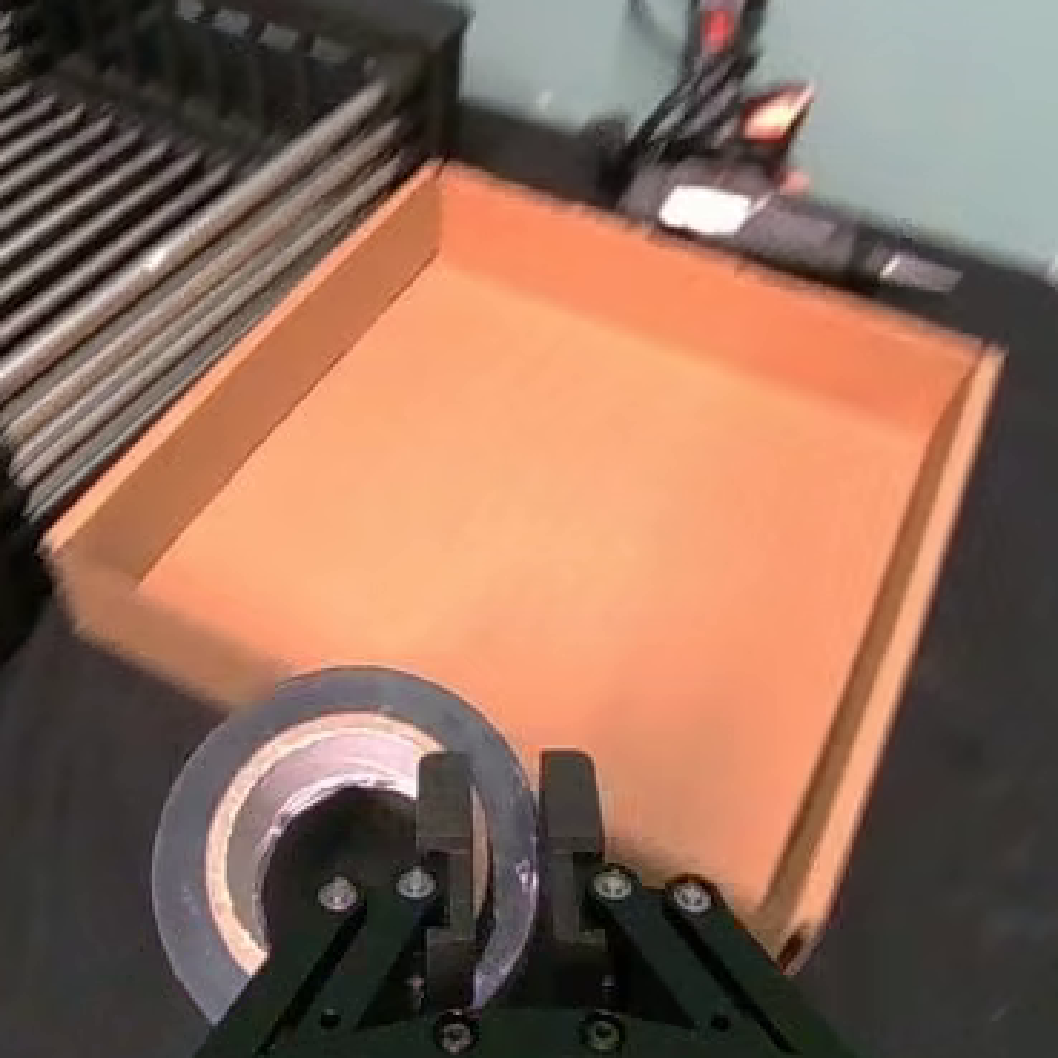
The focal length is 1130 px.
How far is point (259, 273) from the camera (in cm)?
35.0
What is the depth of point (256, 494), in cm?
34.7
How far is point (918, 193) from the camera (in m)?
0.442
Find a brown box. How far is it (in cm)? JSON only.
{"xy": [583, 468], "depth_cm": 35.7}
